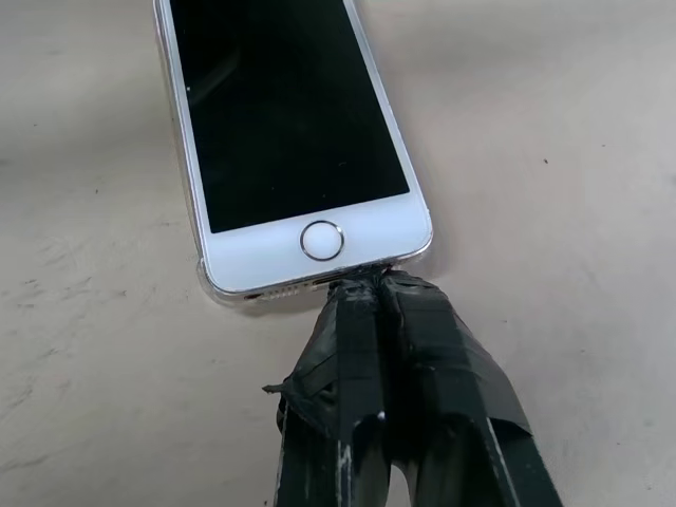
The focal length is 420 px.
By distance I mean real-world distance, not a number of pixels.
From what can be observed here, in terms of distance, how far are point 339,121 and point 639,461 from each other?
0.379 ft

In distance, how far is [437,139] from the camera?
0.12 m

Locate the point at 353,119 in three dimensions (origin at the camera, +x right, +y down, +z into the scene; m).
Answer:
(0.006, -0.037, 0.114)

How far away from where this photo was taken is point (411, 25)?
0.14 metres

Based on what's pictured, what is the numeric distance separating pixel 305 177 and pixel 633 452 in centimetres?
10.8

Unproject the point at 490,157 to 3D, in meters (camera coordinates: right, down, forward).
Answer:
(0.048, -0.029, 0.125)

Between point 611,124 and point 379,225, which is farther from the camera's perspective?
point 611,124

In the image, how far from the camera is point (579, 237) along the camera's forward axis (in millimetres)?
120

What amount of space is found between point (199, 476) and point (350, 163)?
84 millimetres

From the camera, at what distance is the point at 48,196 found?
0.372 feet

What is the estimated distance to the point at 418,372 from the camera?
0.06 metres

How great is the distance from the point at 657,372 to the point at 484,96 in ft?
0.30

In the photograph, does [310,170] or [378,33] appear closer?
[310,170]

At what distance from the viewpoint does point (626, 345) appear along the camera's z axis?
11.1cm

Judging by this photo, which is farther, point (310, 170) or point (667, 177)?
point (667, 177)

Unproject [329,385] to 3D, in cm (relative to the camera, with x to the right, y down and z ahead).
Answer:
(-0.1, 1.9, 6.0)

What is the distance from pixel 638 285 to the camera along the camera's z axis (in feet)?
0.38

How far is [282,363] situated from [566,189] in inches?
3.83

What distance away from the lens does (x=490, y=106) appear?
5.14 inches

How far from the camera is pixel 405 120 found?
0.12m

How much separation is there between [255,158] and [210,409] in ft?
0.21
